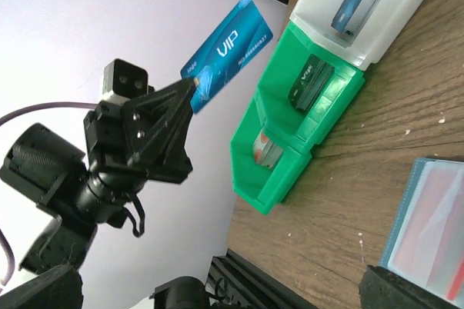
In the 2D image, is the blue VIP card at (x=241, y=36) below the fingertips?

no

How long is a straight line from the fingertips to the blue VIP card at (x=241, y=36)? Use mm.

~187mm

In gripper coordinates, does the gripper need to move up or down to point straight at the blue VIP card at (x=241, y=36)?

up

